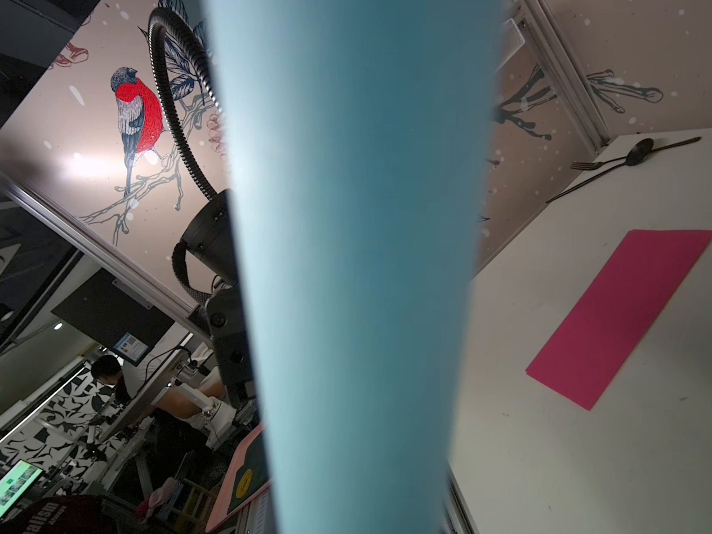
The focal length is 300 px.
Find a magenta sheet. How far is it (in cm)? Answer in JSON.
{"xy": [575, 366], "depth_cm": 44.2}
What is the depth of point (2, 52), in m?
2.02
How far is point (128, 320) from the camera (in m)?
0.82
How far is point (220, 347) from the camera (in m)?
0.16
